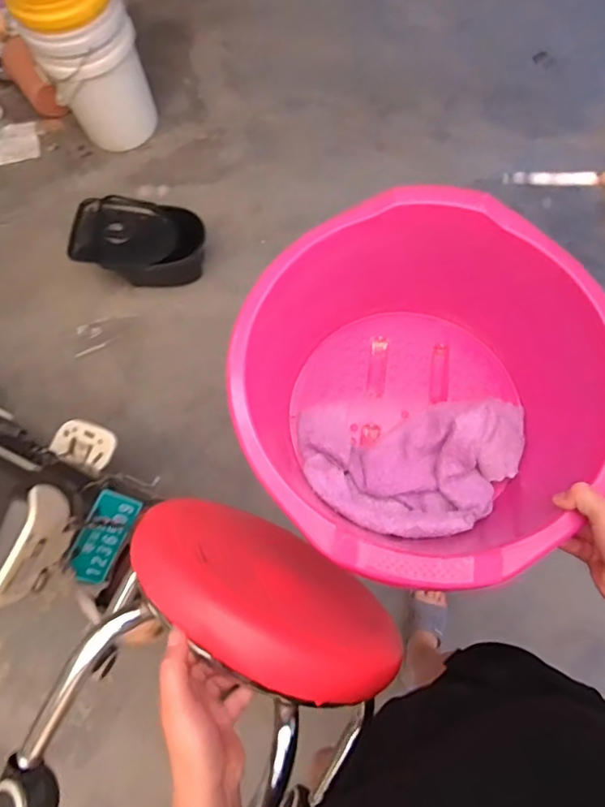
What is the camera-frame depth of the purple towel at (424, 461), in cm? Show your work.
Edge pixels: (298, 458), (523, 451)
True size across the view ~ 27.0 cm
Apparent size = sqrt((523 - 298)**2 + (458 - 451)**2) = 225 px
Focal length ~ 520 px
Distance from the camera = focal length * true size / apparent size = 520 * 27.0 / 225 = 62.4 cm
